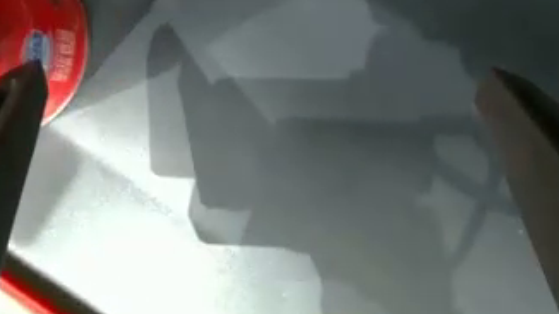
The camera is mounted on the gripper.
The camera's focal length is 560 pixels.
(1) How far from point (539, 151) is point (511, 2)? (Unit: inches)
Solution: 4.6
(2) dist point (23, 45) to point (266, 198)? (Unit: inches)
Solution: 3.9
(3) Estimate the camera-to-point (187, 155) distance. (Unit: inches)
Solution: 8.0
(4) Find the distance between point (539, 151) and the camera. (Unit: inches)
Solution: 4.2
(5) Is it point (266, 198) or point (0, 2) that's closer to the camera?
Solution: point (0, 2)
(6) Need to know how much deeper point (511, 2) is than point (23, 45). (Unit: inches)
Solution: 2.5
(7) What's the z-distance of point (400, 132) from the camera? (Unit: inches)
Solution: 8.1
